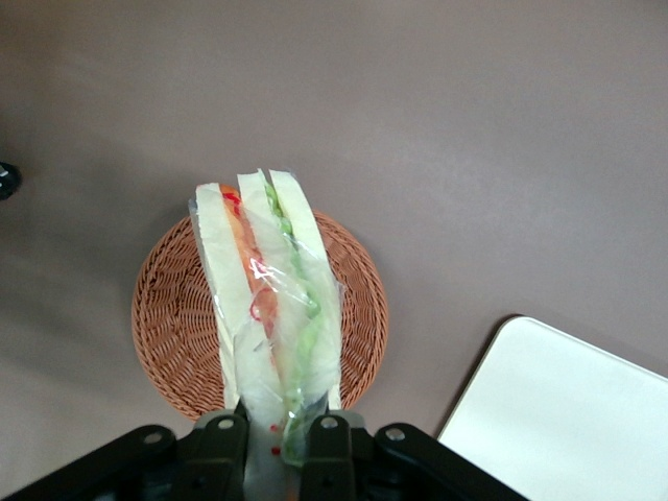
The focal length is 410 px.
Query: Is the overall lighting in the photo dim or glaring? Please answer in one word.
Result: Dim
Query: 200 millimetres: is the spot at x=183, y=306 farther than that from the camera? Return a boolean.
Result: True
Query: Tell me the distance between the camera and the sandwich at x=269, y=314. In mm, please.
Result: Approx. 131 millimetres
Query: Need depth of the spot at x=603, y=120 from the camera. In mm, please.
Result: Approx. 490 millimetres
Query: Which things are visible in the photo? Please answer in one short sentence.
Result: A sandwich in clear wrapping, a round woven basket, a white flat object with rounded corners, a small black object at the left edge and a black gripper are visible on or above a grey surface.
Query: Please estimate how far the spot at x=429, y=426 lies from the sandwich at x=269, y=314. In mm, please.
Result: Approx. 502 millimetres
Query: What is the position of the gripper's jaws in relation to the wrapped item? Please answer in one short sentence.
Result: The gripper's jaws are on either side of the lower end of the wrapped item.
